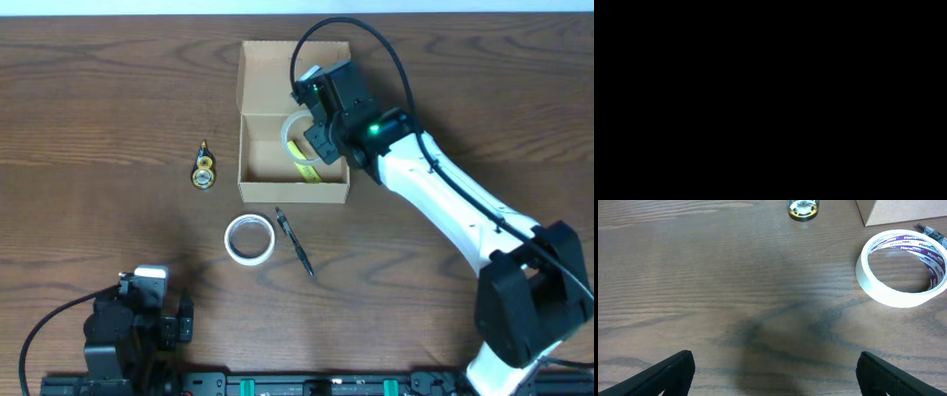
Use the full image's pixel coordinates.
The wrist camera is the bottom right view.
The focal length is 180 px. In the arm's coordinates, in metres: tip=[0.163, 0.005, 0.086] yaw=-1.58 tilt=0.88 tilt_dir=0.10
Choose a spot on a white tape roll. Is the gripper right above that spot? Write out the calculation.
White tape roll: at (903, 267)
Going straight down, the gripper lands at: (785, 368)
Error right in the picture ≈ 0.145 m
Error up in the picture ≈ 0.114 m
Picture right, in the arm's axes = (cos(yaw), sin(yaw)) = (cos(-1.58), sin(-1.58)) = (-0.009, -1.000)
Picture up, in the arm's axes = (-sin(yaw), cos(yaw)) = (1.000, -0.009)
Move = error right × picture right + error up × picture up = 0.145 × (-0.009, -1.000) + 0.114 × (1.000, -0.009) = (0.113, -0.146) m
Target = tip + move = (0.163, 0.005) + (0.113, -0.146) = (0.276, -0.141) m
Distance to move = √(0.113² + (-0.146)²) = 0.185 m
Lined up (within 0.02 m)? 0.185 ≥ 0.02, so no
